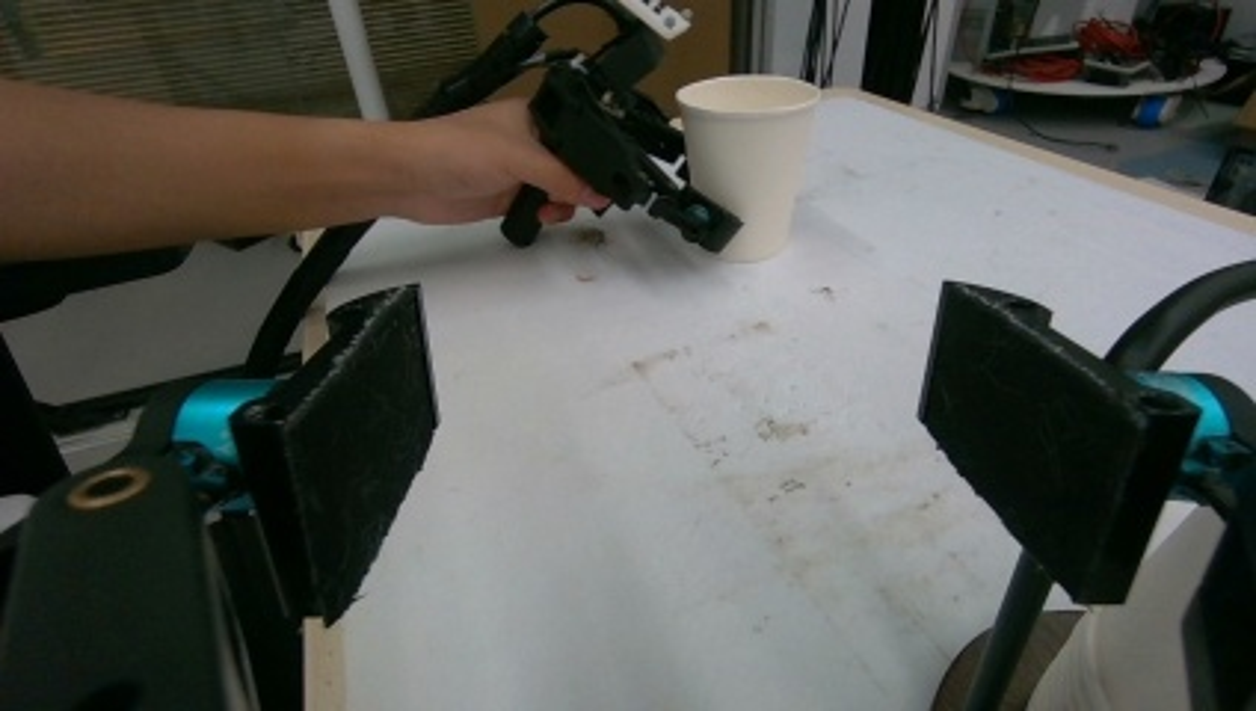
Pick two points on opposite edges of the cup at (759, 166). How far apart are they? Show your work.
True size ≈ 10.7 cm
Edges: (745, 76), (774, 251)
Size in the image = sqrt((774 - 745)^2 + (251 - 76)^2) = 177 px
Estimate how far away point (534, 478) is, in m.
0.256
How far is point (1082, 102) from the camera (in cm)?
272.5
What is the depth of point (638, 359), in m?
0.313
